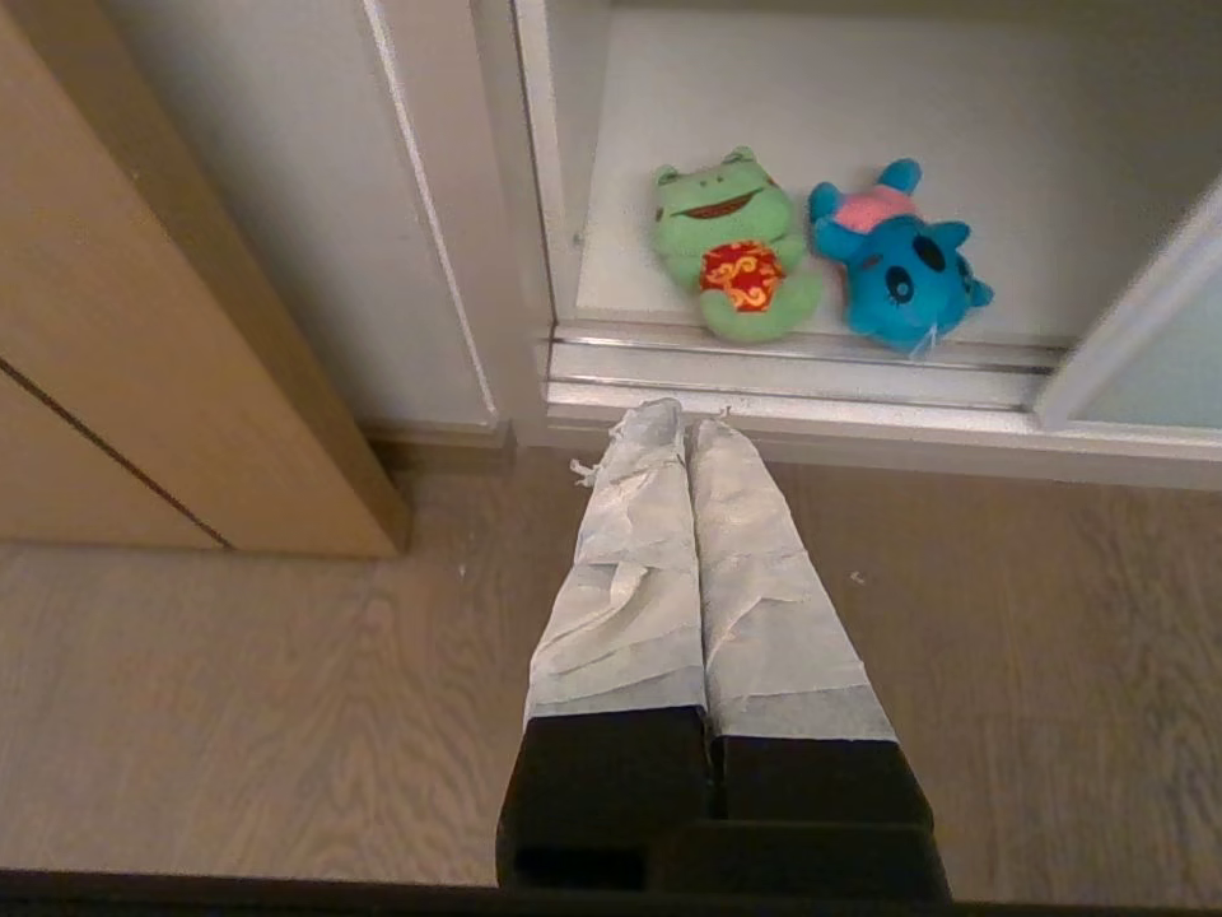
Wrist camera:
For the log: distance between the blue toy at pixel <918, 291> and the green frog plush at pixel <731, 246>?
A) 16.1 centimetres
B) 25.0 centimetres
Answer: A)
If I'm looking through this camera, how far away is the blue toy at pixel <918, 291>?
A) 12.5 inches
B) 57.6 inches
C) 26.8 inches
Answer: C)
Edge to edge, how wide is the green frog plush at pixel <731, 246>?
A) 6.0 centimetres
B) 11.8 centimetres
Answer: B)
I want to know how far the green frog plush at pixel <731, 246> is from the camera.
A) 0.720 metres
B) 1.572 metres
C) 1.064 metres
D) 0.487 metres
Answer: A)
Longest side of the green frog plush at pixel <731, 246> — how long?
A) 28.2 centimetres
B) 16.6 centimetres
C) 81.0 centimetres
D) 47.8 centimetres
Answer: B)
